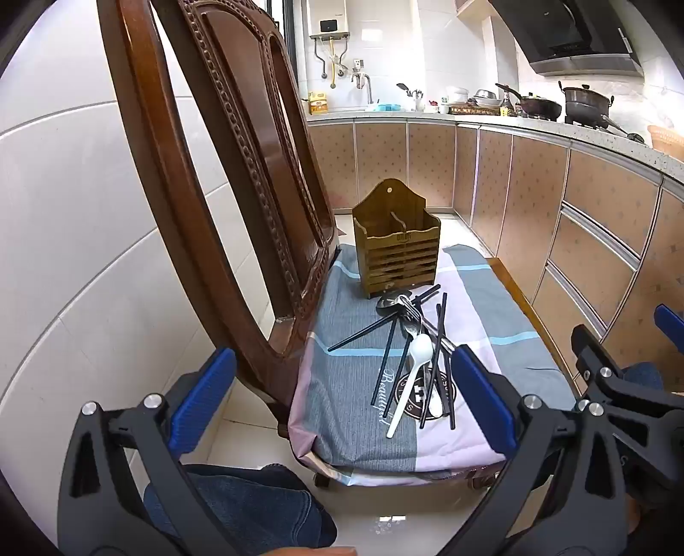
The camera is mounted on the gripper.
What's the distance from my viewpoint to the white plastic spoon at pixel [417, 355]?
around 12.7 inches
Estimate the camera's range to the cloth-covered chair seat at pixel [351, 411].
around 11.4 inches
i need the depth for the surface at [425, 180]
around 71.8 inches
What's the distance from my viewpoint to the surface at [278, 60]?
around 14.3 inches
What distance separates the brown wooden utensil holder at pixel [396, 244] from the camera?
around 16.9 inches
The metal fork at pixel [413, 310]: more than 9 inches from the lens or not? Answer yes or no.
yes
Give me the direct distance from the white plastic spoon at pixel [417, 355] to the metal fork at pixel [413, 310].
around 3.8 inches
